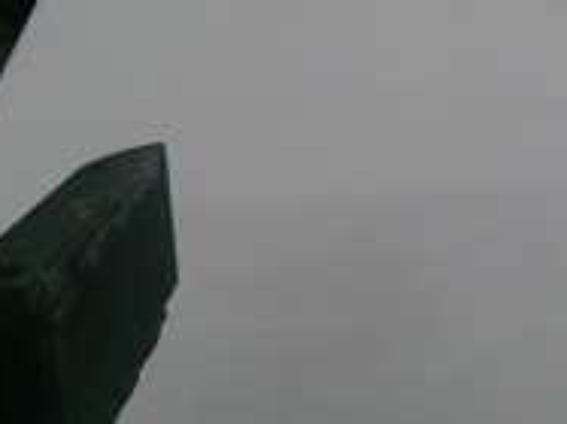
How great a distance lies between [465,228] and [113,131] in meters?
0.111

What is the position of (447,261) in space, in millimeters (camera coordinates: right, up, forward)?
(42, -13, 167)

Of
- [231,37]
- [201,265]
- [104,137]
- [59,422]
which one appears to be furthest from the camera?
[231,37]

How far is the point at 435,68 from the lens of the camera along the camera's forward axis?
21.8 centimetres

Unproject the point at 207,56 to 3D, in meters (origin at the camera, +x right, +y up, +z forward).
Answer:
(-0.026, 0.055, 0.231)

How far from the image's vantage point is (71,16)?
0.833ft

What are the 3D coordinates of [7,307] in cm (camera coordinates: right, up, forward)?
(-2.6, -0.9, 6.8)

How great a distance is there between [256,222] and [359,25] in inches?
3.80

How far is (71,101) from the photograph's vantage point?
0.221 metres

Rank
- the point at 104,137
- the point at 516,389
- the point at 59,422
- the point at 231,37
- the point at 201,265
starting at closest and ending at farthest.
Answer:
the point at 59,422 → the point at 516,389 → the point at 201,265 → the point at 104,137 → the point at 231,37

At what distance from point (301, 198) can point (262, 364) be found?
51 mm

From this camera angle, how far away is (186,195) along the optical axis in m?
0.190

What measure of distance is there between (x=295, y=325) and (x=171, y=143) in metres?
0.075

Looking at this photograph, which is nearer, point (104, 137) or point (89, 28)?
point (104, 137)

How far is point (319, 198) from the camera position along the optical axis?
0.605 ft

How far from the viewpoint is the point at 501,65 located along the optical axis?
216 millimetres

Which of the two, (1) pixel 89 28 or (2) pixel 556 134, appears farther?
(1) pixel 89 28

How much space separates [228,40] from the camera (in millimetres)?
237

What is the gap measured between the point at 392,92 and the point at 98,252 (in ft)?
0.500

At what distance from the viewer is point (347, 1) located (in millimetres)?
248

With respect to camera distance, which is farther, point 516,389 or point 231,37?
point 231,37

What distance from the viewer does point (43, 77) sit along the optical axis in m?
0.231
